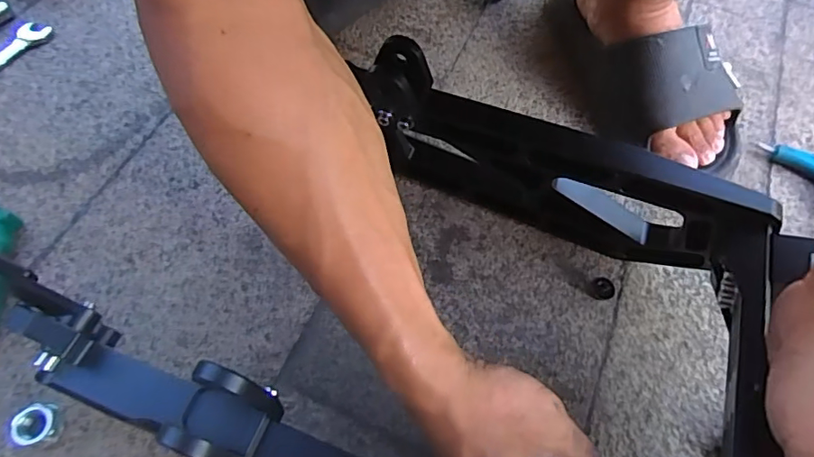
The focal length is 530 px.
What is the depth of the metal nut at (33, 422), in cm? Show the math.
Edges: (8, 425), (57, 425)
Actual size ≈ 3.1 cm
Size in the image = 57 - 8 = 49 px
Distance = focal length * actual size / size in the image = 530 * 3.1 / 49 = 33.5 cm
